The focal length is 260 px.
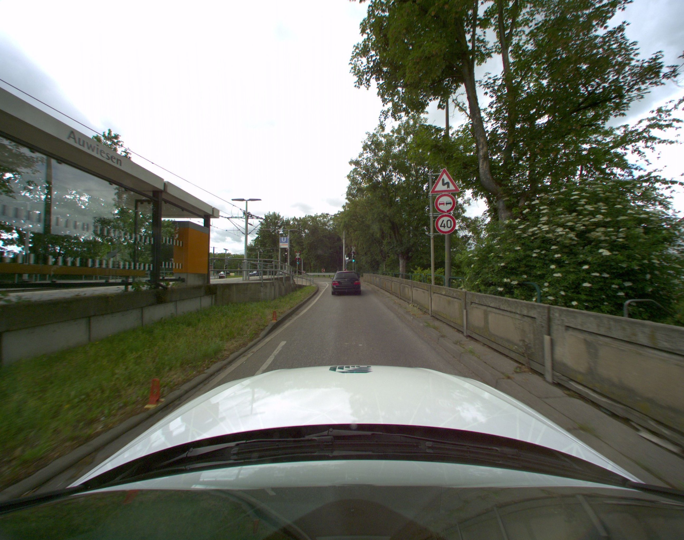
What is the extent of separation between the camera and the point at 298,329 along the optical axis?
647 cm

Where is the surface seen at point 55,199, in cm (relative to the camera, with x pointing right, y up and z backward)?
(-2708, 632, -2382)

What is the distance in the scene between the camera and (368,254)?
123ft

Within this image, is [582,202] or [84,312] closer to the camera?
[84,312]

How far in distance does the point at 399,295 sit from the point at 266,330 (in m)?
6.95

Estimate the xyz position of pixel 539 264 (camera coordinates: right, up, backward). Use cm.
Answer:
(545, 11, -723)

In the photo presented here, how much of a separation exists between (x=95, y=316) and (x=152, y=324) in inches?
49.3

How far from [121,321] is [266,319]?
302 cm

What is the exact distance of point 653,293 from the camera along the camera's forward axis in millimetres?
6788

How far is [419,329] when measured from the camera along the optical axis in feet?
21.3

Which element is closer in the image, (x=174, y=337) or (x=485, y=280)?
(x=174, y=337)

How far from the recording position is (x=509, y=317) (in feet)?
12.2

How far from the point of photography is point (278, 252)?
257 ft

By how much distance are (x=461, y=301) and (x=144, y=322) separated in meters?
7.18

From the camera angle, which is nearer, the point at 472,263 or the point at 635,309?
the point at 635,309

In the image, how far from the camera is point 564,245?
6949mm

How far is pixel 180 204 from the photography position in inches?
305

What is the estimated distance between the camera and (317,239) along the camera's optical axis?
157ft

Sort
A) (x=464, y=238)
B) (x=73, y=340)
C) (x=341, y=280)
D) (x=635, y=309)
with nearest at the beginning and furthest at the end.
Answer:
1. (x=73, y=340)
2. (x=635, y=309)
3. (x=341, y=280)
4. (x=464, y=238)

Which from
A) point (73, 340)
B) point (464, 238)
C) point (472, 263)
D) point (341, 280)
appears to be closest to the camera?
point (73, 340)

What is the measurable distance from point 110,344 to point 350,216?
27.1 m

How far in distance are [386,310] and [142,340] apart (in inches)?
268

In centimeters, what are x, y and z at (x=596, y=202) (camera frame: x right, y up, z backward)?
(690, 182, -708)
